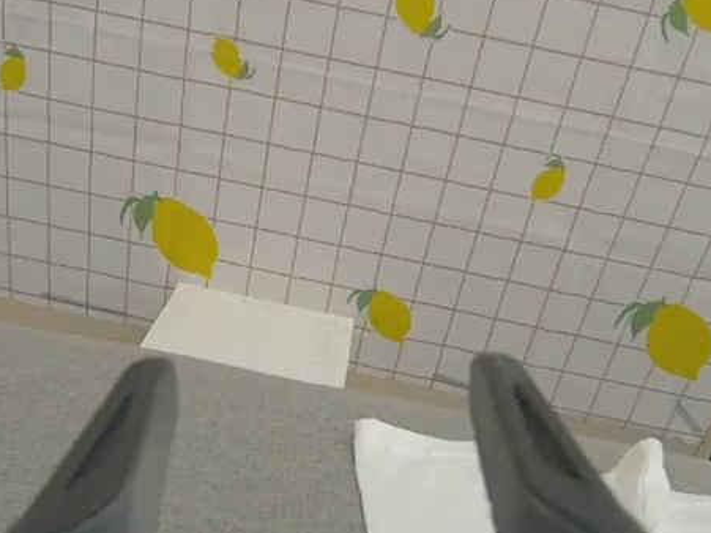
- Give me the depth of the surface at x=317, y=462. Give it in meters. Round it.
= 0.35
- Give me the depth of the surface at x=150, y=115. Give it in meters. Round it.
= 0.84
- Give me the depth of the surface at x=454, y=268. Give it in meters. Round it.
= 0.90
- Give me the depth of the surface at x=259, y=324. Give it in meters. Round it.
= 0.88
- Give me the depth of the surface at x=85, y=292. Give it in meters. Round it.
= 0.94
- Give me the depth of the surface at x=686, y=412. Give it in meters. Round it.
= 0.96
